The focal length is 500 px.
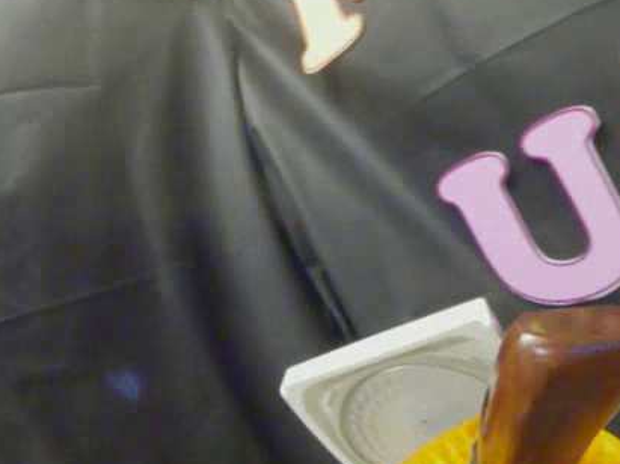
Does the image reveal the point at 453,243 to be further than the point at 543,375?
Yes

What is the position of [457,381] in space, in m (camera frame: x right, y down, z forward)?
(0.120, 0.150, 0.395)

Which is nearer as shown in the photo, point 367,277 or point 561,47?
point 561,47

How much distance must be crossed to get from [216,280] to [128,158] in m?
0.31

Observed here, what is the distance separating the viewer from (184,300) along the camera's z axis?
0.86 metres

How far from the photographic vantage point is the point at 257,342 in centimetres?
88.7

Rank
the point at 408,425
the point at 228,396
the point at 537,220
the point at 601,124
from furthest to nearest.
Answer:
the point at 228,396 → the point at 537,220 → the point at 601,124 → the point at 408,425

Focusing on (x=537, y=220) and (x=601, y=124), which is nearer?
(x=601, y=124)

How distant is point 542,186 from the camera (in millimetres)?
601

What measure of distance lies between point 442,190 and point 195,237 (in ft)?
1.57

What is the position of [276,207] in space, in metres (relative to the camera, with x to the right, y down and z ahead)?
(-0.065, -0.052, 0.934)

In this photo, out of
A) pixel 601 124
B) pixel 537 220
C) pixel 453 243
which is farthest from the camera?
pixel 453 243

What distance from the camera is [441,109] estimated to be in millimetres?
702

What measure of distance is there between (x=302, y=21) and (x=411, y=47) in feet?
0.95

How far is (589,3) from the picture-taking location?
0.49 metres

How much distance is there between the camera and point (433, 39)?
69.3cm

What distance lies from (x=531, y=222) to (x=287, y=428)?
0.62 m

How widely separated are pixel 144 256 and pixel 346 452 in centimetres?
55.4

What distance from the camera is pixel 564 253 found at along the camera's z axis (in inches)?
23.57

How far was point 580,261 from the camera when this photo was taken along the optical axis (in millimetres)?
582

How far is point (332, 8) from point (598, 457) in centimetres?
92.6

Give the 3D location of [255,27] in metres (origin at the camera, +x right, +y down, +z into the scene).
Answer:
(-0.163, -0.502, 1.021)

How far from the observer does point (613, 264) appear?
550mm
